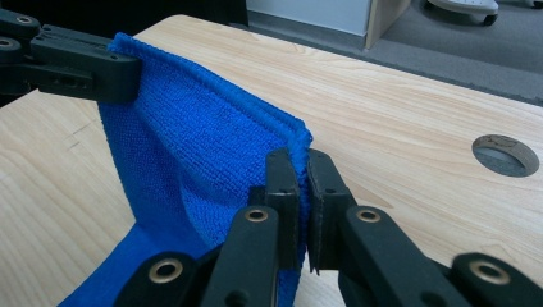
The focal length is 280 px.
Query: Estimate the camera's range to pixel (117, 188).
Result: 26.8 centimetres.
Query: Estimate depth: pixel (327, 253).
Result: 7.6 centimetres.
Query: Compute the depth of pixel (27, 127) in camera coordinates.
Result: 34.5 centimetres.
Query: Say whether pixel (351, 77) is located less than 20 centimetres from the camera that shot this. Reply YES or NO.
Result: NO.
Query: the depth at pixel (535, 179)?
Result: 22.8 centimetres.
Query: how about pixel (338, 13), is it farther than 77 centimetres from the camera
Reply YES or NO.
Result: YES.
